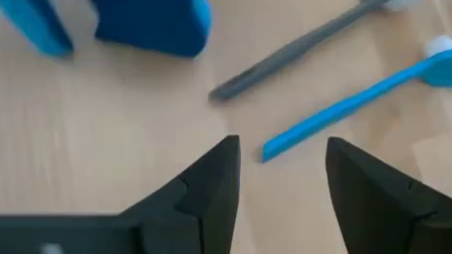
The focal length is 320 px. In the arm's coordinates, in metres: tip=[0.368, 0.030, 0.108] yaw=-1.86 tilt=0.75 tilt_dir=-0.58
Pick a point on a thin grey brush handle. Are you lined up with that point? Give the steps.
Thin grey brush handle: pixel (290, 53)
Where the gripper would land, going straight down: (228, 185)
Offset right in the image ≈ 0.041 m
Offset up in the image ≈ 0.095 m
Image right, in the arm's axes = (cos(yaw), sin(yaw)) = (cos(-1.86), sin(-1.86)) = (-0.285, -0.958)
Image up, in the arm's axes = (-sin(yaw), cos(yaw)) = (0.958, -0.285)
Move = offset right * image right + offset up * image up = 0.041 * (-0.285, -0.958) + 0.095 * (0.958, -0.285) = (0.079, -0.066) m
Goal = tip + move = (0.368, 0.030) + (0.079, -0.066) = (0.447, -0.036) m
Distance to move = sqrt(0.079^2 + (-0.066)^2) = 0.103 m
Lined up (within 0.02 m)? 0.103 >= 0.02, so no
